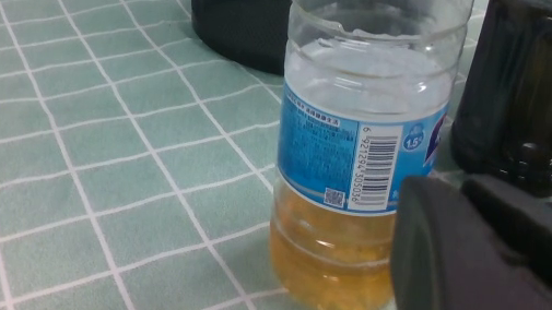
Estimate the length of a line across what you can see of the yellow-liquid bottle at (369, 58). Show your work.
Actual size ~ 6.0 cm
Edges: (286, 44), (455, 74)
Apparent size = sqrt((455 - 286)**2 + (74 - 44)**2) = 172 px
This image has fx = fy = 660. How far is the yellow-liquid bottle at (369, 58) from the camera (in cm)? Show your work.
Distance = focal length * actual size / apparent size = 660 * 6.0 / 172 = 23.0 cm
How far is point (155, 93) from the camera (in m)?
0.44
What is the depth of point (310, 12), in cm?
23.1
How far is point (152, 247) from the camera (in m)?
0.32
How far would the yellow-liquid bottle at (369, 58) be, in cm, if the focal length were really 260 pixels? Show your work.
Distance = focal length * actual size / apparent size = 260 * 6.0 / 172 = 9.1 cm
